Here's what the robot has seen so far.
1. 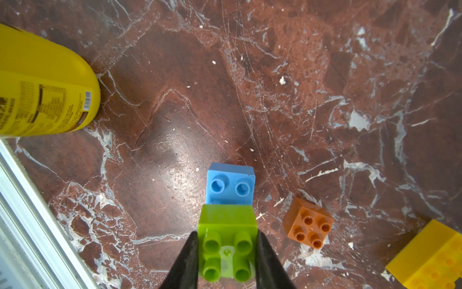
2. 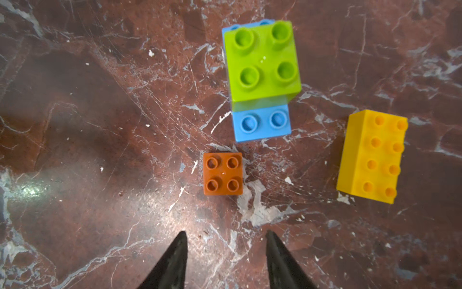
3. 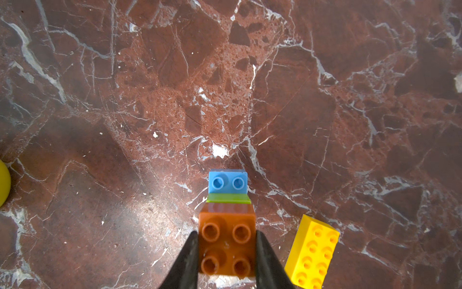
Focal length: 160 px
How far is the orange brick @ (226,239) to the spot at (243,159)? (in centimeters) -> About 11.0 cm.
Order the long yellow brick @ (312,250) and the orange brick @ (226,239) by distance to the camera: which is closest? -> The orange brick.
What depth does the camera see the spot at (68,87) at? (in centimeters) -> About 19.4 cm.
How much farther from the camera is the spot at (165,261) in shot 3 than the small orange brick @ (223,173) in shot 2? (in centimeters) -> 5.9 cm.
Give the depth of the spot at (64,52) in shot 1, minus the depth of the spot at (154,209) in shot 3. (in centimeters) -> -5.7 cm.
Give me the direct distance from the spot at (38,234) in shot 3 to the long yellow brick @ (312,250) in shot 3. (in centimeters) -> About 31.2 cm.
